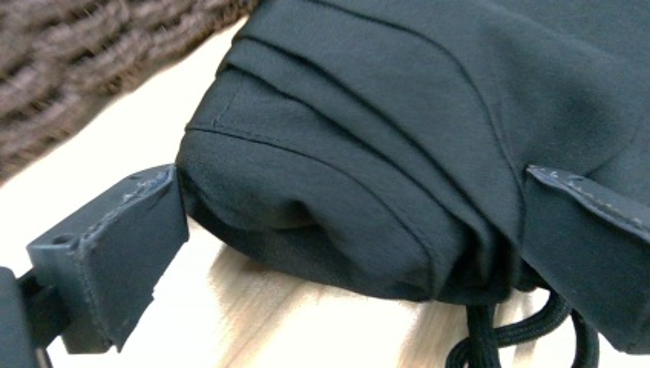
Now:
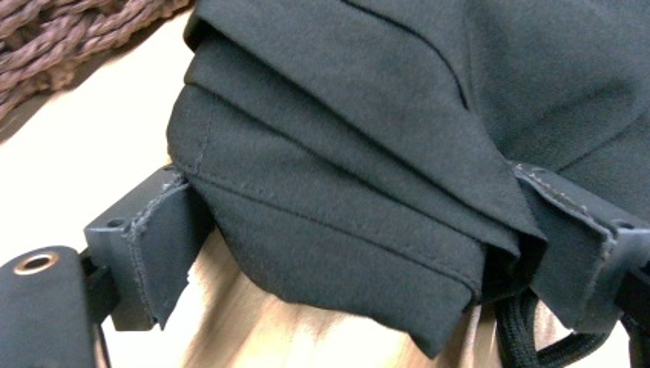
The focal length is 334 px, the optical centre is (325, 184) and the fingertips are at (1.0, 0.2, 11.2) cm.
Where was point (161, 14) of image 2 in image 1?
[213, 27]
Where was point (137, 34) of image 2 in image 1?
[192, 45]
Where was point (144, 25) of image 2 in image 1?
[198, 36]
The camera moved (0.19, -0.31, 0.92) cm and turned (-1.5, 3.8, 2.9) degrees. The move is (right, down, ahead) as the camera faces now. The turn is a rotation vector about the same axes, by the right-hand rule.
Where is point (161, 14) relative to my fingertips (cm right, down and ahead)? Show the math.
In image 1: (213, 27)
Lens distortion: small
Corrected for the turn = (213, 27) rotated by (1.5, -3.8, -2.9) degrees = (178, 19)
Parallax in x = 178 - 161 = 17 px
Pixels from centre = 178 - 325 = -147 px
Depth = (focal length · move right - pixels from centre · move ahead) / parallax = (334 · 0.19 - (-147) · 0.92) / 17 = (63.46 - (-135.24)) / 17 = 198.7 / 17 = 11.7 cm
Right of the camera = (x - centre x) · depth / focal length = (161 - 325) · 11.7 / 334 = -5.7 cm
Down from the camera = (y - centre y) · depth / focal length = (14 - 184) · 11.7 / 334 = -6.0 cm
From the fingertips = (right, down, depth) - fingertips = (-5.7, -6.0, 11.7) - (1.0, 0.2, 11.2) = (-6.7, -6.2, 0.5) cm
Would closing now pinch that exact spot? no
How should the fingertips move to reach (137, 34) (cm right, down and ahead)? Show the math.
In image 1: (192, 45)
Lens distortion: small
Corrected for the turn = (192, 45) rotated by (1.5, -3.8, -2.9) degrees = (156, 38)
Parallax in x = 156 - 137 = 19 px
Pixels from centre = 156 - 325 = -169 px
Depth = (focal length · move right - pixels from centre · move ahead) / parallax = (334 · 0.19 - (-169) · 0.92) / 19 = (63.46 - (-155.48)) / 19 = 218.94 / 19 = 11.5 cm
Right of the camera = (x - centre x) · depth / focal length = (137 - 325) · 11.5 / 334 = -6.5 cm
Down from the camera = (y - centre y) · depth / focal length = (34 - 184) · 11.5 / 334 = -5.2 cm
From the fingertips = (right, down, depth) - fingertips = (-6.5, -5.2, 11.5) - (1.0, 0.2, 11.2) = (-7.5, -5.4, 0.3) cm
Would closing now pinch that exact spot? no
